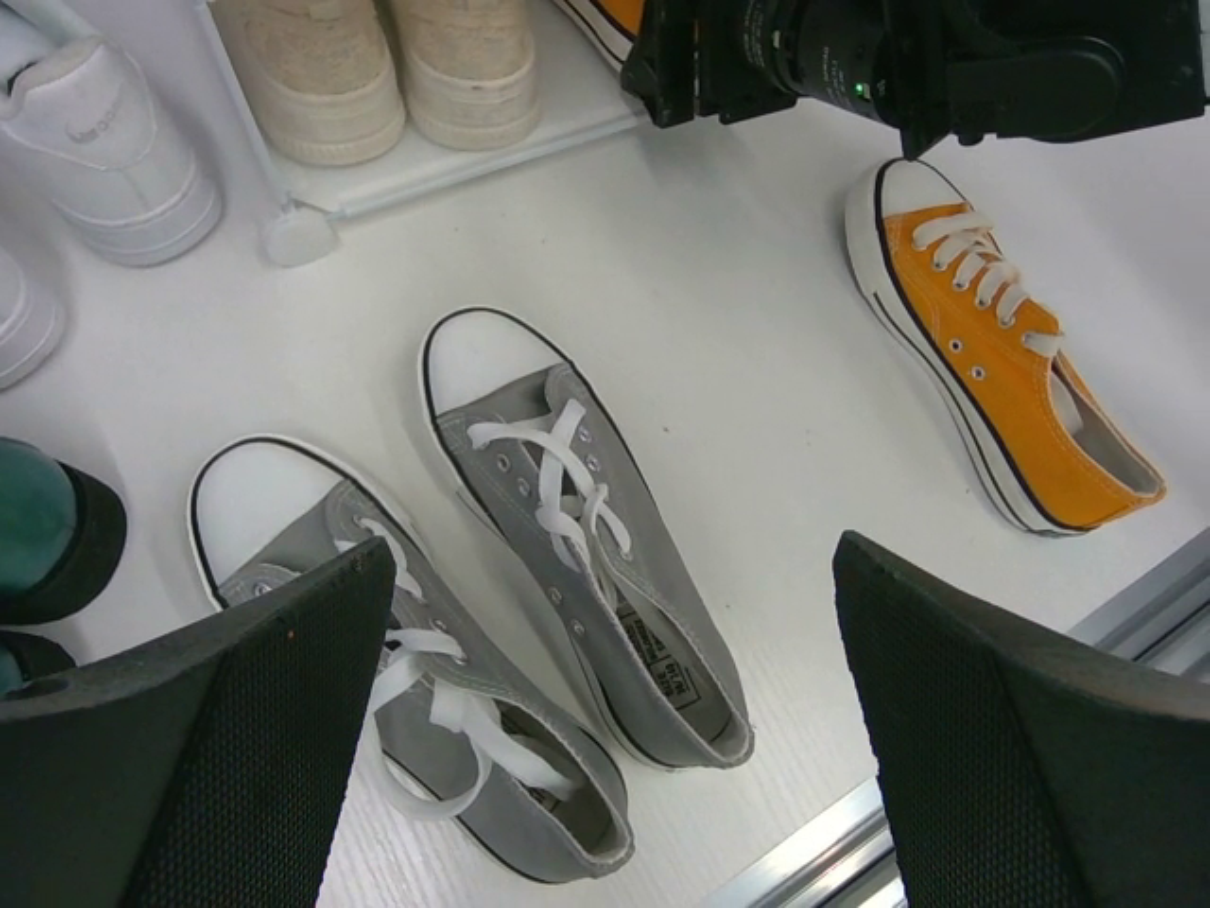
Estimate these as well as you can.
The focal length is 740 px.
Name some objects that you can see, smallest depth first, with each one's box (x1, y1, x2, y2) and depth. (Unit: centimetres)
- gray sneaker: [189, 437, 633, 883], 27.9 cm
- dark green shoe: [0, 439, 127, 624], 31.2 cm
- white sneaker: [0, 4, 221, 267], 31.8 cm
- gray sneaker: [422, 308, 754, 770], 32.9 cm
- white sneaker: [0, 250, 66, 390], 35.5 cm
- white sneaker: [212, 0, 405, 165], 37.8 cm
- beige shoe: [391, 0, 539, 149], 39.9 cm
- orange sneaker: [845, 161, 1165, 535], 41.8 cm
- white shoe rack: [197, 0, 645, 267], 46.4 cm

